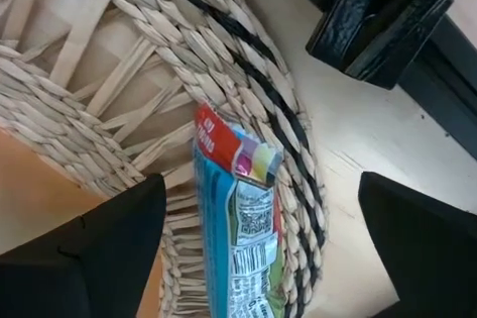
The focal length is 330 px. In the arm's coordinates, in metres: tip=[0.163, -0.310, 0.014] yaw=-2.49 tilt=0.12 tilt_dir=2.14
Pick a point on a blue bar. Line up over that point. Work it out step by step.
Blue bar: pixel (240, 227)
Where the gripper would land: (271, 189)
Error right in the image ≈ -0.010 m
Error up in the image ≈ -0.003 m
Image right, in the arm's axes = (cos(yaw), sin(yaw)) = (cos(-2.49), sin(-2.49)) = (-0.795, -0.606)
Image up, in the arm's axes = (-sin(yaw), cos(yaw)) = (0.606, -0.795)
Move = error right · image right + error up · image up = -0.010 · (-0.795, -0.606) + (-0.003) · (0.606, -0.795) = (0.006, 0.008) m
Target = tip + move = (0.163, -0.310) + (0.006, 0.008) = (0.169, -0.302) m
Length of the move = √(0.006² + 0.008²) = 0.010 m
Lined up before the move (within 0.02 m)? 0.010 < 0.02, so yes
